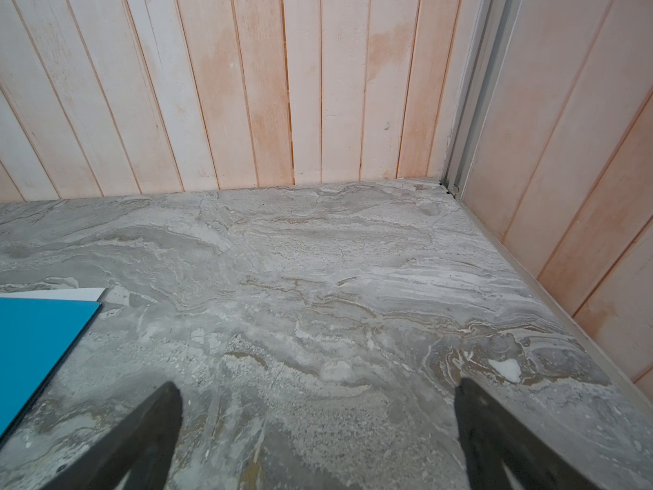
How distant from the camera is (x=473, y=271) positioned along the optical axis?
0.300 m

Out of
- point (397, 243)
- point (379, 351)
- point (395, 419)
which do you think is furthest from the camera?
point (397, 243)

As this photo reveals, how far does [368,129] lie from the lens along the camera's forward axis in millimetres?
458

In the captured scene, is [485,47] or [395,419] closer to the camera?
[395,419]

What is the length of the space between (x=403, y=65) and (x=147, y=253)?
0.436 metres

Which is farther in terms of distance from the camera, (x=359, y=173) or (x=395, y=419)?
(x=359, y=173)

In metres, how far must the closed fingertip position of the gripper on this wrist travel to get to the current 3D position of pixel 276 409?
0.121

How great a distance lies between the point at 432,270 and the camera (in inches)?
11.84

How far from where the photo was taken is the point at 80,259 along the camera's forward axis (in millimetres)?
317

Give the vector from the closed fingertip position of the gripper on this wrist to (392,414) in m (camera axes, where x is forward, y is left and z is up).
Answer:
(0.099, -0.051, -0.061)

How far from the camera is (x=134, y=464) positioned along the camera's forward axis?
7.0 cm

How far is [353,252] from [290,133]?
0.239 m

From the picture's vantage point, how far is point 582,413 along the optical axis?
197 millimetres

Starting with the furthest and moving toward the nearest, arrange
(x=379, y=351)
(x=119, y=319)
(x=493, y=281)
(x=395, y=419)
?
1. (x=493, y=281)
2. (x=119, y=319)
3. (x=379, y=351)
4. (x=395, y=419)

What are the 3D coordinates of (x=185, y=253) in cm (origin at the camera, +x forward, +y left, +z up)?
(32.4, 17.2, -1.0)

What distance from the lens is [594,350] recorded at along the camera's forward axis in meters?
0.280

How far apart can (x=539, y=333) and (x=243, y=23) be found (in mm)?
480

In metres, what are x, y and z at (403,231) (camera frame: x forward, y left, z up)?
(0.356, -0.097, 0.017)

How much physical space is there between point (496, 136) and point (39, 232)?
66.5cm

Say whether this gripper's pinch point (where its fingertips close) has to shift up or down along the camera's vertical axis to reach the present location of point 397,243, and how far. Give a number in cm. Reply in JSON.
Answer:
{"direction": "up", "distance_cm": 5.0}

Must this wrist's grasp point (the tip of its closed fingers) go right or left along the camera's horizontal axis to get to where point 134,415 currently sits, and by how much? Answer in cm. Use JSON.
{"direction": "left", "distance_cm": 4.8}

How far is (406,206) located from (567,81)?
0.678ft

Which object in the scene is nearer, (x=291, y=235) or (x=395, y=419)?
(x=395, y=419)

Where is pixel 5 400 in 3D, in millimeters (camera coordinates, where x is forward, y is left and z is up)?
(192, 238, -108)

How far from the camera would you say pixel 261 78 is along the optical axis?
0.404 metres

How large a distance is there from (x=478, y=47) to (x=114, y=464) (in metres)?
0.537

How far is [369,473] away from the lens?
16.9 cm
